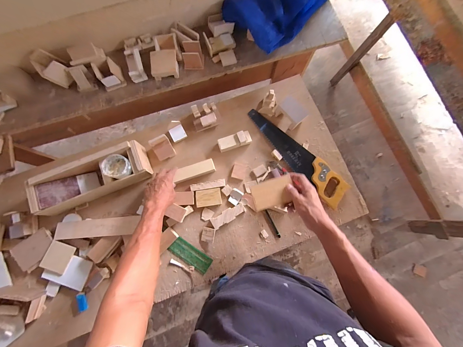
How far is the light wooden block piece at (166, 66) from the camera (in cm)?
66.4
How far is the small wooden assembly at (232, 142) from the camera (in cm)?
66.0
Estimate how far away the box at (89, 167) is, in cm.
59.8
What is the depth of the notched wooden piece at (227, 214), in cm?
62.4
